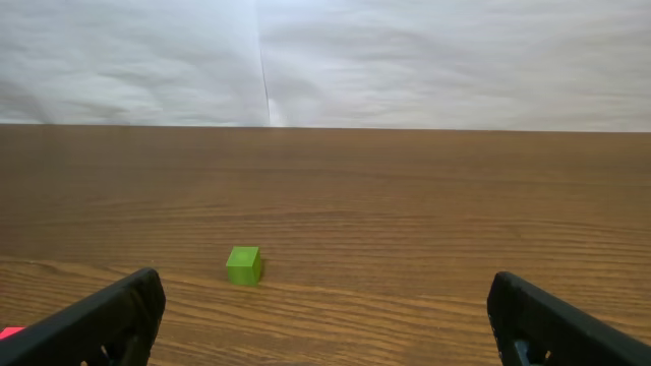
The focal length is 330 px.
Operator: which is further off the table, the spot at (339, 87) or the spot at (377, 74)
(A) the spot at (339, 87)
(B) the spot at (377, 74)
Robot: (B)
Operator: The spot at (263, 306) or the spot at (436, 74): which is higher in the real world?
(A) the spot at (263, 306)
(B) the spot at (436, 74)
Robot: (B)
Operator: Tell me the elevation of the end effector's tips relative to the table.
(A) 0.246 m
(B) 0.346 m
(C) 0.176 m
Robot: (C)
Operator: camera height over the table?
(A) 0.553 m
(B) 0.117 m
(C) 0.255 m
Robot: (C)
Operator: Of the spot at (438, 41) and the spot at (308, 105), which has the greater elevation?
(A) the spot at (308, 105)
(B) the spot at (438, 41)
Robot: (B)
